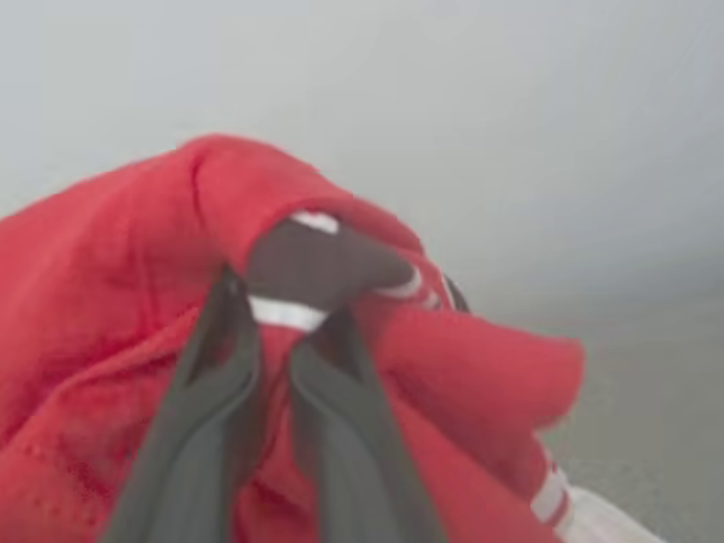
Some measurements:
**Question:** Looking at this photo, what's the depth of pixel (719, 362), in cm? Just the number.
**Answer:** 48.3

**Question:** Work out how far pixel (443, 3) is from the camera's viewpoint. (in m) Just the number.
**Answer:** 0.464

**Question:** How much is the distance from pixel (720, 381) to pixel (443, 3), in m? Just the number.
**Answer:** 0.314

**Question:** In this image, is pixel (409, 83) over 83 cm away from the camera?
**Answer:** no

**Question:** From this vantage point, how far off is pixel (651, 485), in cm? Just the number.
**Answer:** 41.5

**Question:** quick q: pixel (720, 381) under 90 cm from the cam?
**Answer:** yes

